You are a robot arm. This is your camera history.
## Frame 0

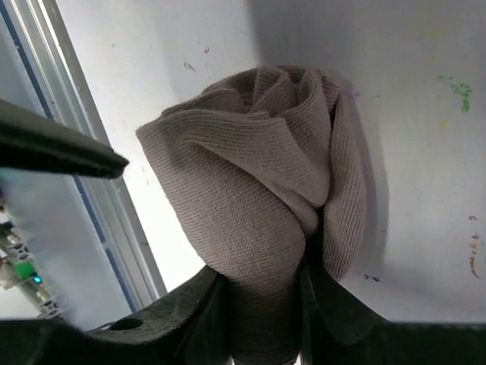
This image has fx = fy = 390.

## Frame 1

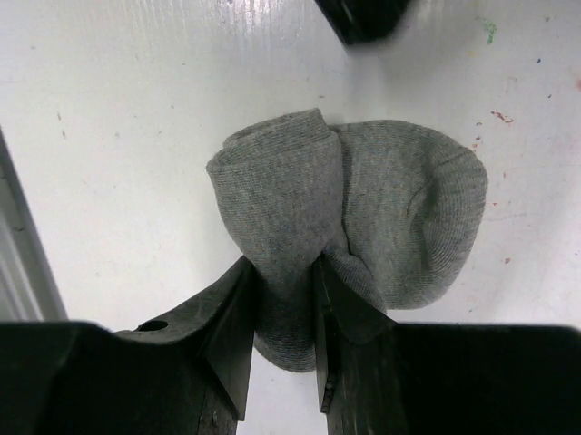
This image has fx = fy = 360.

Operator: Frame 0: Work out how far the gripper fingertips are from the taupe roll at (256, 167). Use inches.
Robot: 2.3
